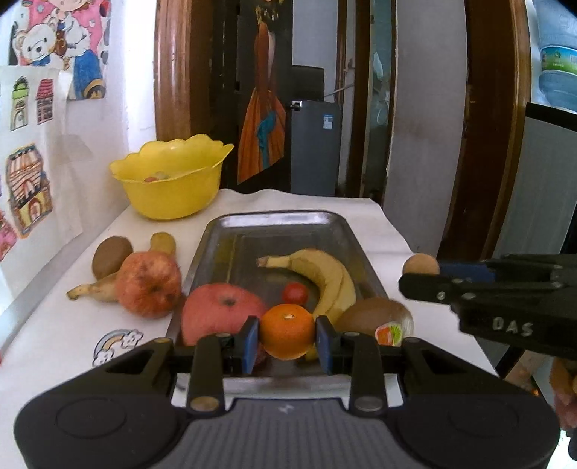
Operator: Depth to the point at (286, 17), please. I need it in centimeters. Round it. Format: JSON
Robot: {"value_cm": 110}
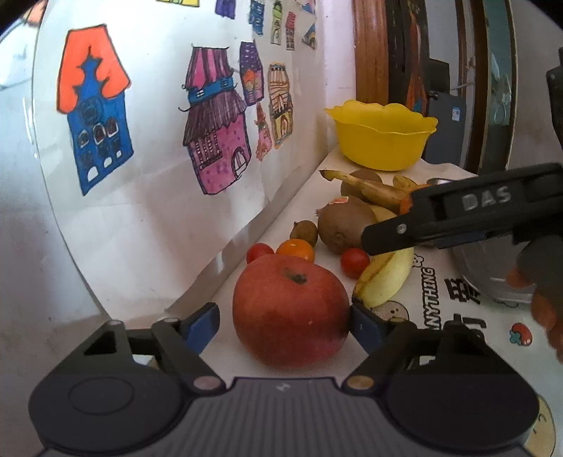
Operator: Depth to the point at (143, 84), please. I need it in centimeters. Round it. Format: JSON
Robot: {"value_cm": 10}
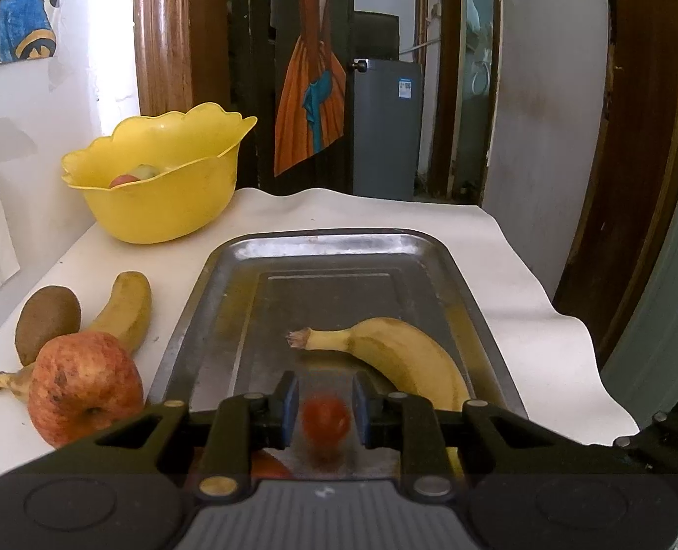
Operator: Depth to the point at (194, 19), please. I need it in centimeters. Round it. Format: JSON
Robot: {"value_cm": 37}
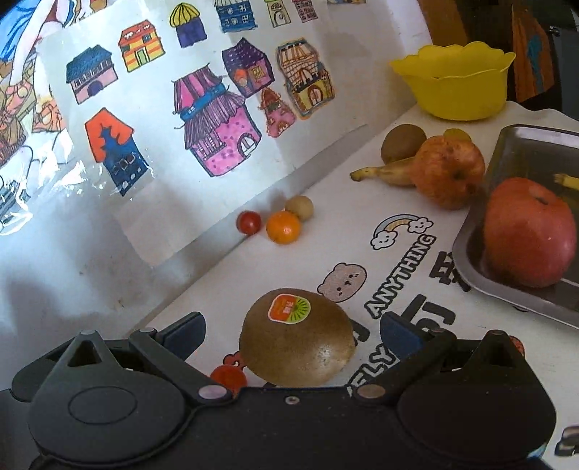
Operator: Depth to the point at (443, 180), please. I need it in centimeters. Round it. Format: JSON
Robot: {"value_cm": 18}
